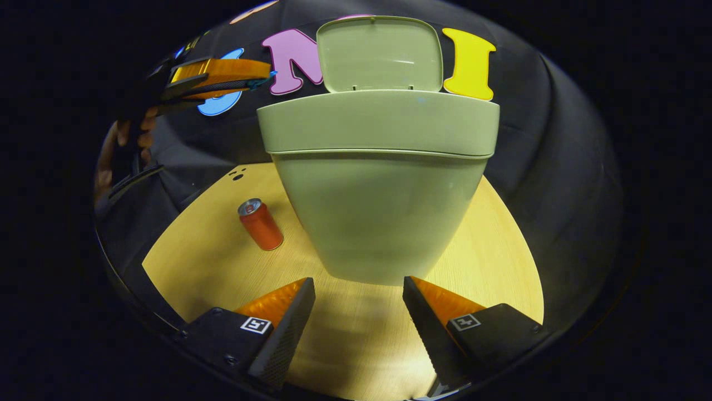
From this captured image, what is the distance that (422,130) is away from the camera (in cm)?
9.4

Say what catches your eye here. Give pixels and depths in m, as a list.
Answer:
- can (261, 224): 0.301 m

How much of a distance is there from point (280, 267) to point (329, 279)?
103 mm

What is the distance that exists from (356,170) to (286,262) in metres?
0.282

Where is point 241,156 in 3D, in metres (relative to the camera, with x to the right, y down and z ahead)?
(-0.545, -0.273, 0.695)

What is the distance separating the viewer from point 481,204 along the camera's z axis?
0.379m

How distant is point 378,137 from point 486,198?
1.475ft

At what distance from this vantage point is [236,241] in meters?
0.368

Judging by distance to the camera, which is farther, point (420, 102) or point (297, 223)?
point (297, 223)

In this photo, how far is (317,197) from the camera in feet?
0.507

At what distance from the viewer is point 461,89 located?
314mm

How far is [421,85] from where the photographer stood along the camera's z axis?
0.664ft

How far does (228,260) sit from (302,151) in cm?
37.4

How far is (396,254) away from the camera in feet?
0.631

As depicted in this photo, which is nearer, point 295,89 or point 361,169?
point 361,169

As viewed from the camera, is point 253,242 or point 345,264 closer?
point 345,264

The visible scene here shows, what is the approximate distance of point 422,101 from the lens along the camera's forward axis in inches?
3.22

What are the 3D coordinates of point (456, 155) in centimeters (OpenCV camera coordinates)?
(6.6, -3.8, 9.9)
